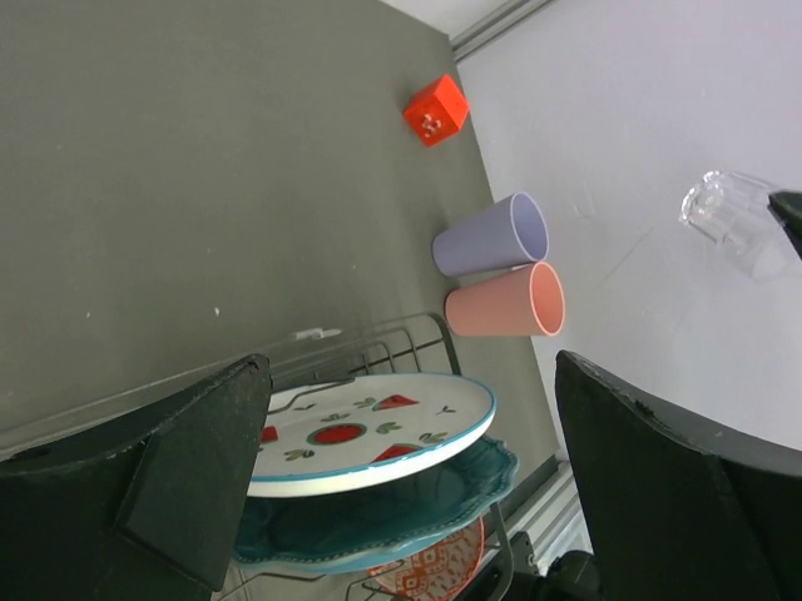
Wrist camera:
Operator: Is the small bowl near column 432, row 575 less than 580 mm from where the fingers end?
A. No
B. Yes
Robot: B.
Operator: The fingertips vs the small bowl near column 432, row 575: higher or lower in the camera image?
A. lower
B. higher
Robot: B.
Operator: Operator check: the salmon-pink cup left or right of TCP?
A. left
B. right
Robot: B.
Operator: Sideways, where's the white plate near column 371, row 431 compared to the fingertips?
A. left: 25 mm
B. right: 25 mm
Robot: A.
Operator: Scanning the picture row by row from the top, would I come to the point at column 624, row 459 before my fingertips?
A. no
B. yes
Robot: A.
